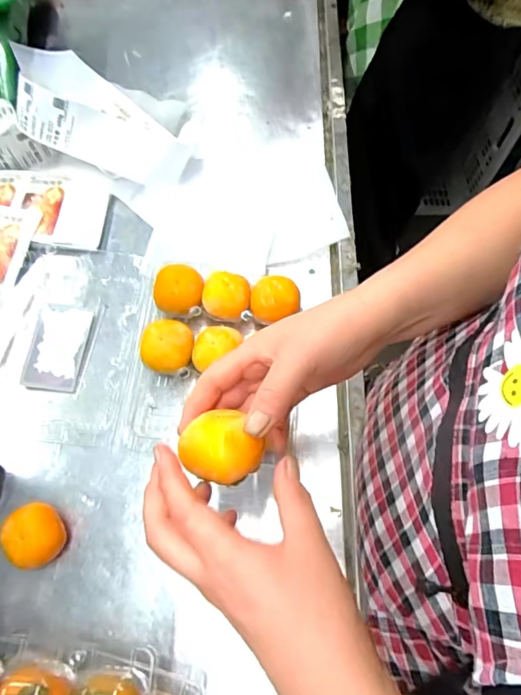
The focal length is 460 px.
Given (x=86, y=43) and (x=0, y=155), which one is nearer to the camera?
(x=0, y=155)

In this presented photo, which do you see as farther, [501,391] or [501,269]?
[501,269]

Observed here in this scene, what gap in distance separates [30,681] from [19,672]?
0.013 m

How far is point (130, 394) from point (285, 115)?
1.488 feet

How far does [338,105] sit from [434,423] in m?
0.510

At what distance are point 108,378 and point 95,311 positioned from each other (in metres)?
0.092

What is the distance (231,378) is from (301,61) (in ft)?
1.998

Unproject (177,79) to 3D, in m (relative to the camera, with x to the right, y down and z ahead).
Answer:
(-0.126, -0.405, 0.698)

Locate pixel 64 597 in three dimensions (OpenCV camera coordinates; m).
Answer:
(-0.182, 0.233, 0.429)

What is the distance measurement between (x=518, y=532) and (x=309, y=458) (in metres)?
0.441

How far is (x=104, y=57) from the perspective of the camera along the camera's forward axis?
0.710m

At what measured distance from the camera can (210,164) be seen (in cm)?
63.2

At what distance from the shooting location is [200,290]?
0.505m

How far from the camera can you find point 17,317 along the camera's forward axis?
1.840ft

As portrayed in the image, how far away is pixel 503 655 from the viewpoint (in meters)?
0.168

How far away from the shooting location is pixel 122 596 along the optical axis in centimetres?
42.6

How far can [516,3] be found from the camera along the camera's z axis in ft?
1.844

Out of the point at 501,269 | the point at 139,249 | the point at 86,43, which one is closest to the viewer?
the point at 501,269

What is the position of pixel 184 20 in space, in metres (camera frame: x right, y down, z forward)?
(-0.123, -0.527, 0.744)

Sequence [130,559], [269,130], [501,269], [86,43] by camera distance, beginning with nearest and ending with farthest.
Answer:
1. [501,269]
2. [130,559]
3. [269,130]
4. [86,43]

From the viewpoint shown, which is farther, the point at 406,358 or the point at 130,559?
the point at 130,559

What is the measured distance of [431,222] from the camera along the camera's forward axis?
5.374 ft

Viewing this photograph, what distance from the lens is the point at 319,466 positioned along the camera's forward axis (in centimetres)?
60.1
